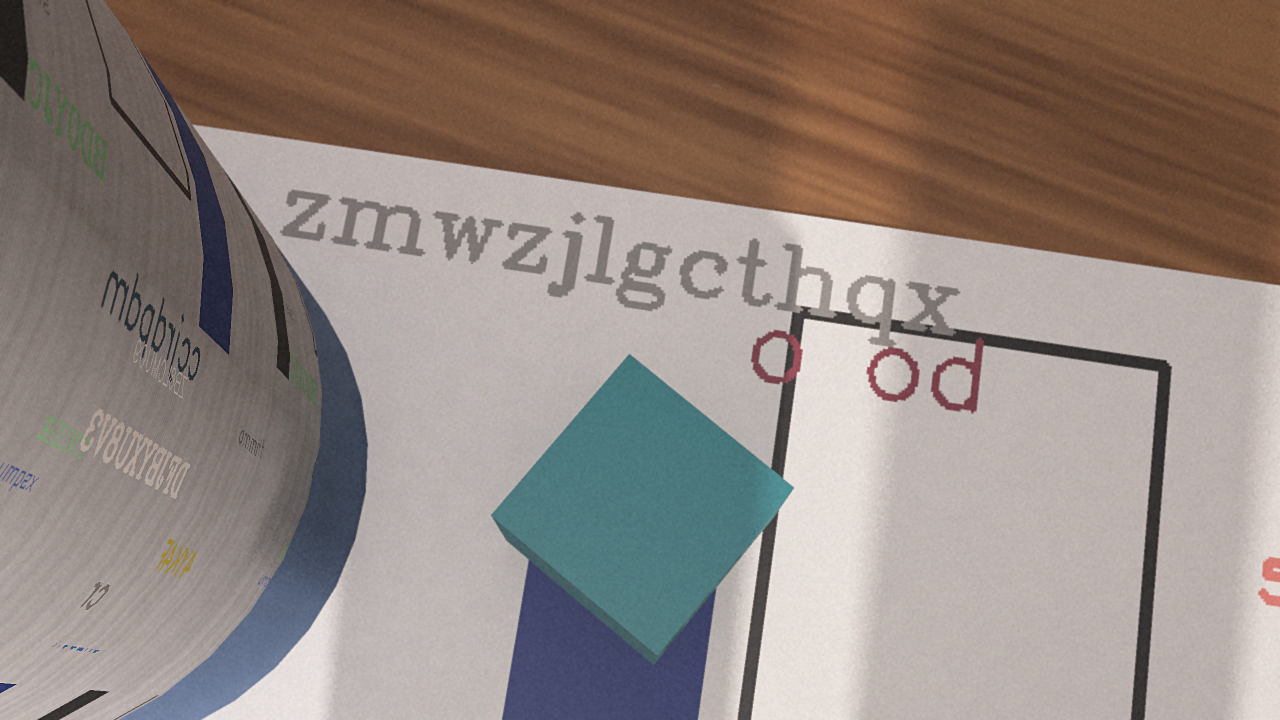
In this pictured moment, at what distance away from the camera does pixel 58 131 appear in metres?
0.114

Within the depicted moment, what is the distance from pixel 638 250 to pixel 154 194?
13.0 centimetres

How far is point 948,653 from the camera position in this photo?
0.246m

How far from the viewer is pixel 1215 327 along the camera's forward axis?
258 mm

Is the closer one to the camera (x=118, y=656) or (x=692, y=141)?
(x=118, y=656)

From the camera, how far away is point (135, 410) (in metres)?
0.138

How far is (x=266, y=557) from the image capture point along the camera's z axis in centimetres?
20.0

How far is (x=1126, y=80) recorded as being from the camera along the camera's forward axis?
0.268 metres

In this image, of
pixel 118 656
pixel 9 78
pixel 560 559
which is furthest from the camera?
pixel 560 559

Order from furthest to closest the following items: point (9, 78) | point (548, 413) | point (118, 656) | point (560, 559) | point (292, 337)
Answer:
point (548, 413)
point (560, 559)
point (292, 337)
point (118, 656)
point (9, 78)

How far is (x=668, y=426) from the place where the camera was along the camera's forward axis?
223mm

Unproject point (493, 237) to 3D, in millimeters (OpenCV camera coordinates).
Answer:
(-24, -20, 260)

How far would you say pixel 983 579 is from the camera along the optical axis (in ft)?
0.814

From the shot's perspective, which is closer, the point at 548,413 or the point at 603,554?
the point at 603,554

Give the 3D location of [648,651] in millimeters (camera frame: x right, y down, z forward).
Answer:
(1, 41, 223)

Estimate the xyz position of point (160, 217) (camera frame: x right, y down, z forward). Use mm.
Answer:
(-42, -12, 139)

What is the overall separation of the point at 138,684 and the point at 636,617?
2.57 inches

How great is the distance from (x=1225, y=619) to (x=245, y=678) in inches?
5.90

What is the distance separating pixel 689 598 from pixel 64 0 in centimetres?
12.5

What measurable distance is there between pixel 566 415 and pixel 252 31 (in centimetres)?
8.5

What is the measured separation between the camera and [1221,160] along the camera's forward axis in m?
0.265
